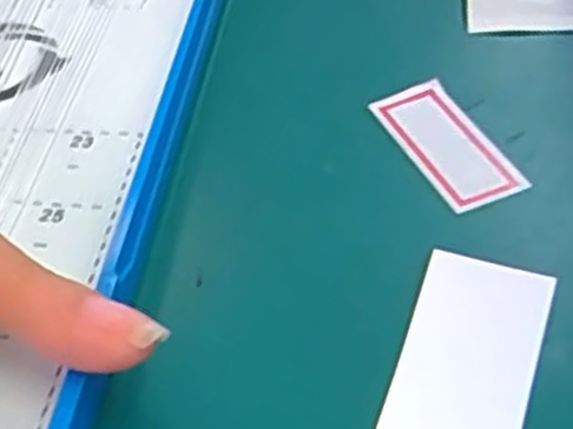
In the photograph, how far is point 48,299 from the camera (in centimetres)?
12.0

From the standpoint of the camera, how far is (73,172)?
16.5 cm

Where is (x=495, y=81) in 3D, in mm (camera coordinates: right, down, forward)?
(41, -26, 183)

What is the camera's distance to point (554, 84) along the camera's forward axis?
180mm

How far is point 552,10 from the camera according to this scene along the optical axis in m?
0.196

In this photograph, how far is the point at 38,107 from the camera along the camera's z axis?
177mm

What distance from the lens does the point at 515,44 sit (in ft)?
0.629

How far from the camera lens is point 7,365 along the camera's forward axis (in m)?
0.132

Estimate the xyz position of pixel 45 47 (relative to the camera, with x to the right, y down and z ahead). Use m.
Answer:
(-0.053, -0.036, 0.193)

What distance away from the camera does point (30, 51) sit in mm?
192

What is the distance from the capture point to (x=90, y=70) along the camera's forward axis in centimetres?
18.6
